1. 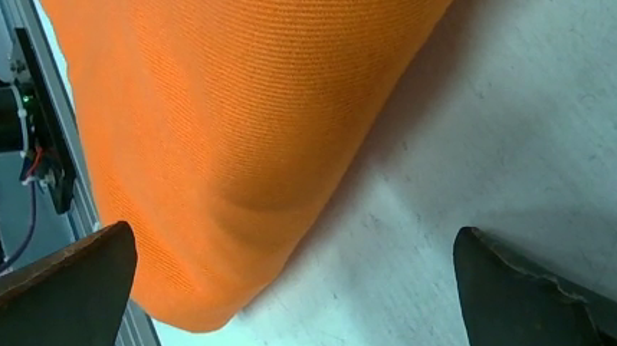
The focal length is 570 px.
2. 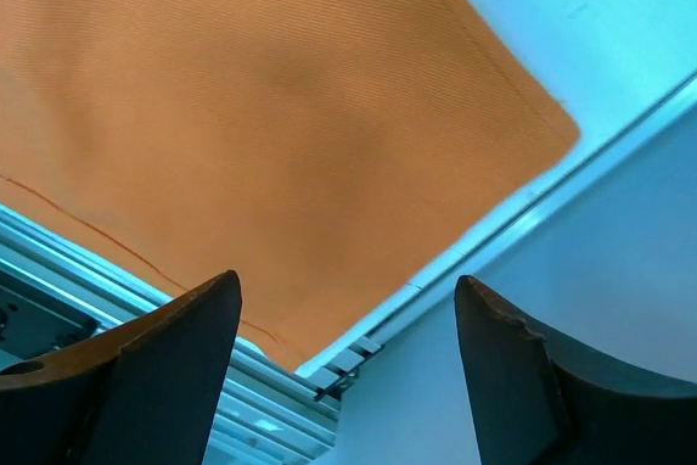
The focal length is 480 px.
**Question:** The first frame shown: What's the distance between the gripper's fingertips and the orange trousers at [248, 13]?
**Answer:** approximately 5.9 cm

